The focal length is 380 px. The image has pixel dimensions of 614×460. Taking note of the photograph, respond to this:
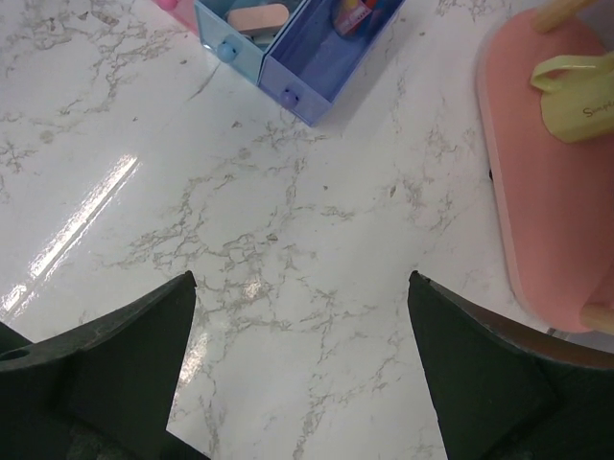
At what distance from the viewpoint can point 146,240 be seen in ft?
1.269

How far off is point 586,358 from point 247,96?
1.298 feet

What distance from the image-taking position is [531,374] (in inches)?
2.72

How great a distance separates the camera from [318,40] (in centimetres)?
41.7

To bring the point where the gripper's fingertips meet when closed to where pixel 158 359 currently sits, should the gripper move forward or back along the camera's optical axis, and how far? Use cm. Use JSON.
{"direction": "back", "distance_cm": 3.7}

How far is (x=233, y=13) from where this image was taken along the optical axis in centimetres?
36.8

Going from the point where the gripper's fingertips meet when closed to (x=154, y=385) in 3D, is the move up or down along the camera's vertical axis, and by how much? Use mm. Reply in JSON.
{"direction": "down", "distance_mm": 25}

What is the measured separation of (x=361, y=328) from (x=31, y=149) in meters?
0.391

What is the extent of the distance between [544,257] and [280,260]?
1.037 ft

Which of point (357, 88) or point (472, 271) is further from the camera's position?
point (472, 271)

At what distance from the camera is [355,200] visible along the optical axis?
430 mm

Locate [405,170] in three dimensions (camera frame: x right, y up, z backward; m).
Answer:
(0.118, 0.071, -0.441)

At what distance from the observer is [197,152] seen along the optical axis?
1.301 feet

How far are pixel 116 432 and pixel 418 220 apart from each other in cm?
40.4

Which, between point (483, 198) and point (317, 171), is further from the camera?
point (483, 198)

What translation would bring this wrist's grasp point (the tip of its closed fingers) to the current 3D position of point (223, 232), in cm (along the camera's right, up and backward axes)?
(-8.6, 1.9, -25.3)

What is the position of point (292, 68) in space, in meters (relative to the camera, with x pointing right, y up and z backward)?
(-0.014, 0.179, -0.411)

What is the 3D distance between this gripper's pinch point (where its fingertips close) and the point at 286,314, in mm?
276

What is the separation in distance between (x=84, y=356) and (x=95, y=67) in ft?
1.298

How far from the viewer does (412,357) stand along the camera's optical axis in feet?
1.456

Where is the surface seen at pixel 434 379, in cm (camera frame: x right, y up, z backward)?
(4.2, -4.8, -12.1)

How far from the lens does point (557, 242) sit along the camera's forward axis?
0.450 metres

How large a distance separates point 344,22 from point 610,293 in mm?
454

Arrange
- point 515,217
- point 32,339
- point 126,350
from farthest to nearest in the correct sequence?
point 515,217
point 32,339
point 126,350

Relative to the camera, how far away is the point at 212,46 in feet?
1.280

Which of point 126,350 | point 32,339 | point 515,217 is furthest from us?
point 515,217

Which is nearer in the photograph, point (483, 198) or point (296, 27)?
point (296, 27)
